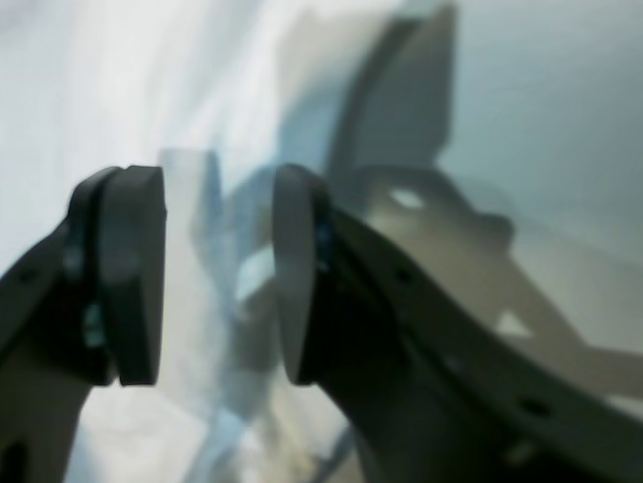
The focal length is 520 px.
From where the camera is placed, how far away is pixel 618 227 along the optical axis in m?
0.111

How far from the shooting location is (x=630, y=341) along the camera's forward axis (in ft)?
0.395

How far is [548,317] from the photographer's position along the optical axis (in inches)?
4.82

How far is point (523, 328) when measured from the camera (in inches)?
4.91

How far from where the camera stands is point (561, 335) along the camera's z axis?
0.123 metres
